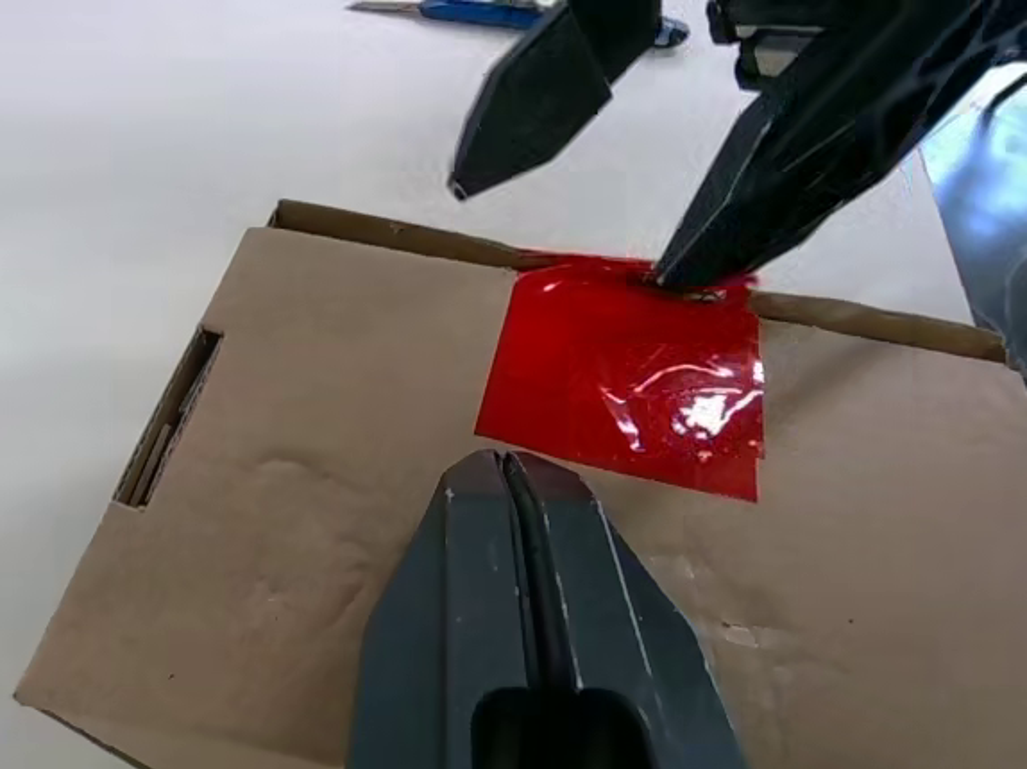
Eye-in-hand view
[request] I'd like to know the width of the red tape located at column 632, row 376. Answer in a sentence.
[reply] Side to side, the width of the red tape located at column 632, row 376 is about 44 mm.
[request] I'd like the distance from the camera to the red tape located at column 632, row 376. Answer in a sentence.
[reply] Seen from the camera, the red tape located at column 632, row 376 lies at a depth of 115 mm.
